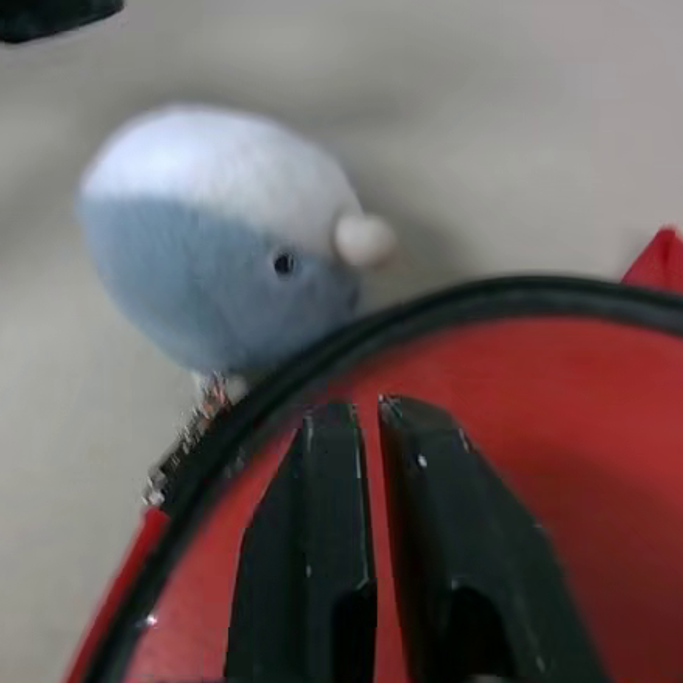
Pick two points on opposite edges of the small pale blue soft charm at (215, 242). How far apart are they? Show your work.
Physical size ≈ 6.8 cm
Opposite edges: (135, 323), (314, 144)
Size in the image = sqrt((314 - 135)^2 + (323 - 144)^2) = 253 px
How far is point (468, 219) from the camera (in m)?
0.209
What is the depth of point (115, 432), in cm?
19.5
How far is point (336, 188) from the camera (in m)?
0.160
